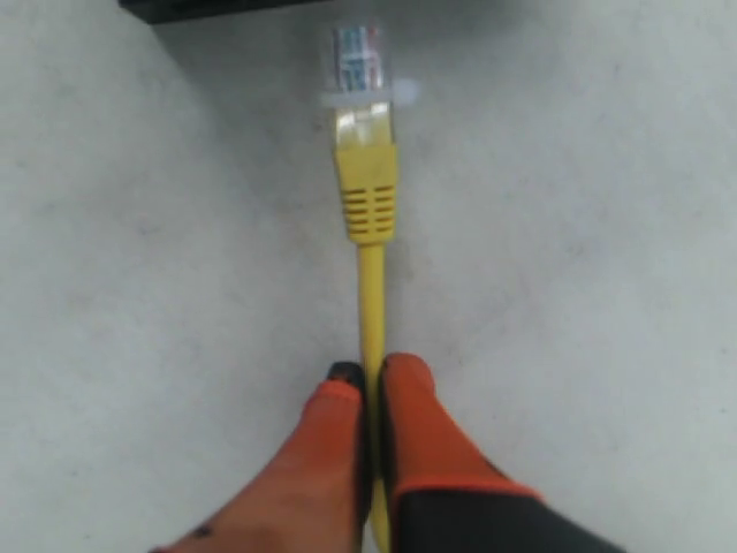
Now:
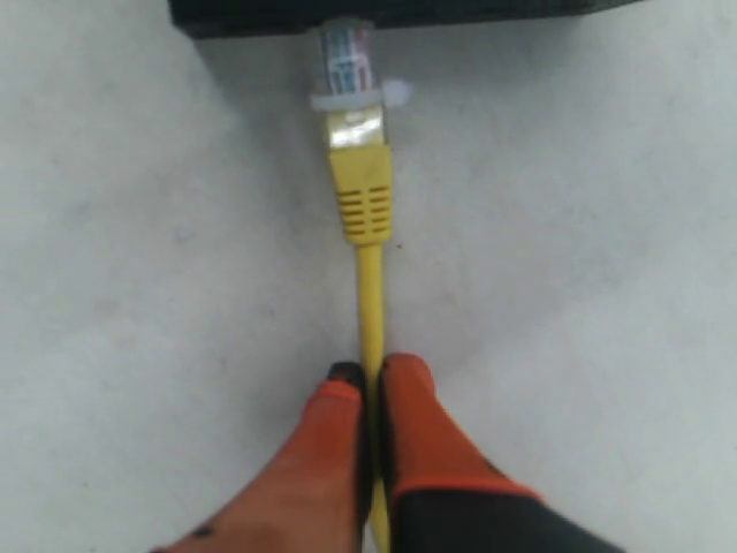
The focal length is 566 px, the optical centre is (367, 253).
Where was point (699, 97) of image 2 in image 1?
[646, 59]
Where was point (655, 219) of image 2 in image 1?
[613, 184]
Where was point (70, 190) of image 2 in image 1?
[37, 193]
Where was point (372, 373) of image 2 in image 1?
on the gripper
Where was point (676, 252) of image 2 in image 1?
[638, 216]
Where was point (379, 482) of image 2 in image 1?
on the gripper
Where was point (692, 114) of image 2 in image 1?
[641, 77]
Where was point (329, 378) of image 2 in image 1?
on the gripper
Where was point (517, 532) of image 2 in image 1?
on the gripper
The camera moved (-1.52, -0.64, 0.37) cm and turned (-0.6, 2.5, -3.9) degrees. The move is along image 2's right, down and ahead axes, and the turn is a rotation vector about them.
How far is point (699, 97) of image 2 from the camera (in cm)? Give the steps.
Same point in image 1: (646, 59)
Lens distortion: small
Without the rotation = (646, 59) rotated by (0.6, -2.5, 3.9) degrees = (629, 75)
Disparity in x = 629 - 699 = -70 px
Pixels from centre = 629 - 367 = 262 px
Depth = (focal length * move right - pixels from centre * move ahead) / disparity = (566 * (-1.52) - 262 * 0.37) / (-70) = (-860.32 - 96.94) / (-70) = -957.26 / (-70) = 13.7 cm
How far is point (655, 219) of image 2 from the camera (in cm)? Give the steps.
Same point in image 1: (613, 184)
Lens distortion: small
Without the rotation = (613, 184) rotated by (0.6, -2.5, 3.9) degrees = (589, 195)
Disparity in x = 589 - 655 = -66 px
Pixels from centre = 589 - 367 = 222 px
Depth = (focal length * move right - pixels from centre * move ahead) / disparity = (566 * (-1.52) - 222 * 0.37) / (-66) = (-860.32 - 82.14) / (-66) = -942.46 / (-66) = 14.3 cm
